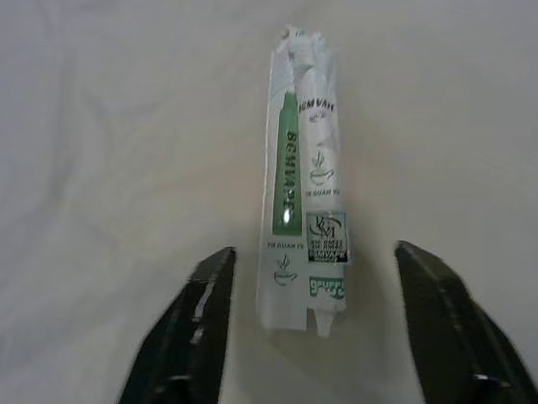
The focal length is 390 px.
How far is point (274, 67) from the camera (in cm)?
19.1
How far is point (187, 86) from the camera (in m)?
0.210
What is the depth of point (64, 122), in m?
0.230
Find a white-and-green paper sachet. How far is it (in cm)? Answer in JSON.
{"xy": [303, 176], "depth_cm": 16.9}
